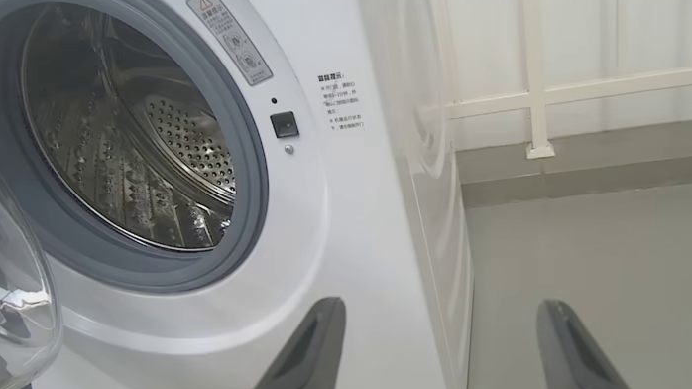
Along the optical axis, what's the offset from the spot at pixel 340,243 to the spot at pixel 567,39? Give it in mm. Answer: 635 mm.
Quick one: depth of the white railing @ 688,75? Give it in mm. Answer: 1033 mm.
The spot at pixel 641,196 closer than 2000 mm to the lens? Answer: Yes.
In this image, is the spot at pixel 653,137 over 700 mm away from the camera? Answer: Yes.
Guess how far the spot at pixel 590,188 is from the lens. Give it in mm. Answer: 1089 mm.
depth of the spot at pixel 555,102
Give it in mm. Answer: 1120 mm.
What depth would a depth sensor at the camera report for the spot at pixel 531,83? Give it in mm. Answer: 1098 mm.
